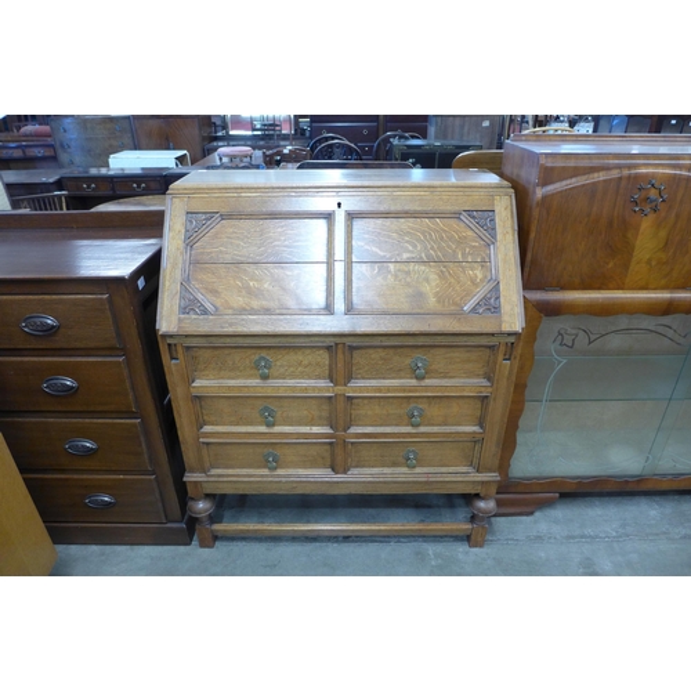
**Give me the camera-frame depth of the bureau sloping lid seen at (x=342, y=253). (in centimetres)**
The bureau sloping lid seen at (x=342, y=253) has a depth from the camera of 145.8 centimetres.

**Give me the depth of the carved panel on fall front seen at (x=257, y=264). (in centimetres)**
The carved panel on fall front seen at (x=257, y=264) has a depth from the camera of 145.8 centimetres.

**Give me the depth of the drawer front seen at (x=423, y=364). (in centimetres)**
The drawer front seen at (x=423, y=364) has a depth from the camera of 149.4 centimetres.

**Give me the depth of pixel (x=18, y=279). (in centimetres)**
Pixel (x=18, y=279) has a depth from the camera of 140.9 centimetres.

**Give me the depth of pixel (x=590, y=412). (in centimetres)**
Pixel (x=590, y=412) has a depth from the camera of 182.2 centimetres.

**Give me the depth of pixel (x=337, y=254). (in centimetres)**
Pixel (x=337, y=254) has a depth from the camera of 145.8 centimetres.

